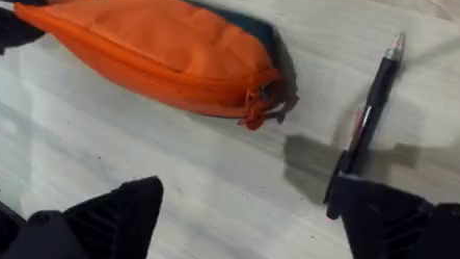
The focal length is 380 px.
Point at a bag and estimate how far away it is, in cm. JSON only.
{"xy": [183, 50], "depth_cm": 25.2}
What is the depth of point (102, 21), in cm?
26.2
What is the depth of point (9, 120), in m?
0.497
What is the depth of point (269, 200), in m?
0.335
